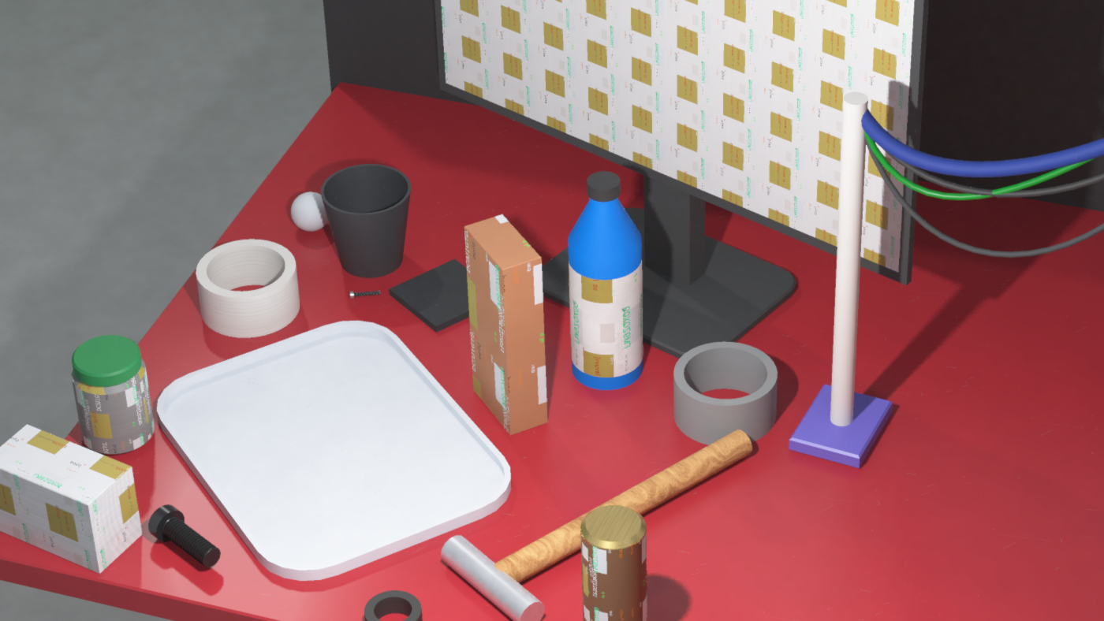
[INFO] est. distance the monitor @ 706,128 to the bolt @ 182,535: 0.61 meters.
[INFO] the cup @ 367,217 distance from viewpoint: 2.67 meters.
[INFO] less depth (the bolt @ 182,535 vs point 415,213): The bolt @ 182,535.
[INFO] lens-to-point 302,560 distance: 2.39 meters.
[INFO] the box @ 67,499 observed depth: 2.35 meters.
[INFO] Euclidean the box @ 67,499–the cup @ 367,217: 0.47 meters.
